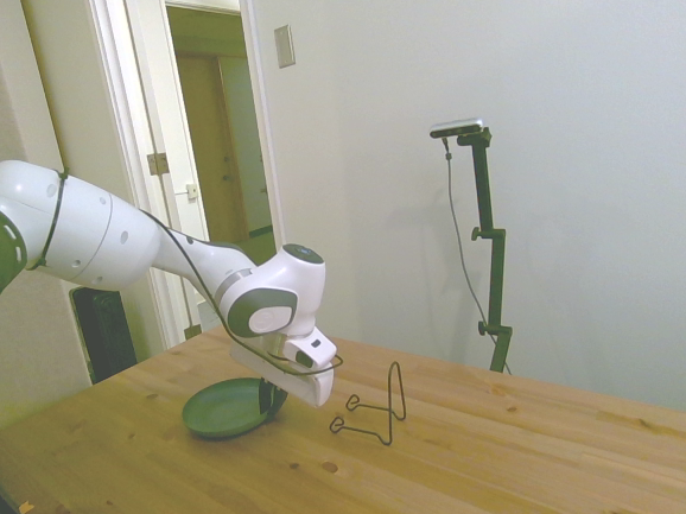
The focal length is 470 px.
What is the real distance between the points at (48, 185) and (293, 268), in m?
0.341
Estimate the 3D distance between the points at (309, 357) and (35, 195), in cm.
44.8
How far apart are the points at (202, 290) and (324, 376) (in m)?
0.239
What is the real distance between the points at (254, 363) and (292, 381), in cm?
8.0
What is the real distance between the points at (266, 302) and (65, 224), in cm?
28.3
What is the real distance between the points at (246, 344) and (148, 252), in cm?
34.5
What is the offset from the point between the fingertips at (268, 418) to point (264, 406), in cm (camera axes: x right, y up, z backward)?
-0.7, 2.8, 1.9
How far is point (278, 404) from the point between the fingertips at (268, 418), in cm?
5.9
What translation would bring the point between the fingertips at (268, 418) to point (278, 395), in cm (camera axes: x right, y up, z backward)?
2.0, 5.5, 4.5
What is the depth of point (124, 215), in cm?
50.6
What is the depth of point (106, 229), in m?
0.486
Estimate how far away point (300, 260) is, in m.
0.693
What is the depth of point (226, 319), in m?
0.666
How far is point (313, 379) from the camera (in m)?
0.761
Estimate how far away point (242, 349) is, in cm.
83.2
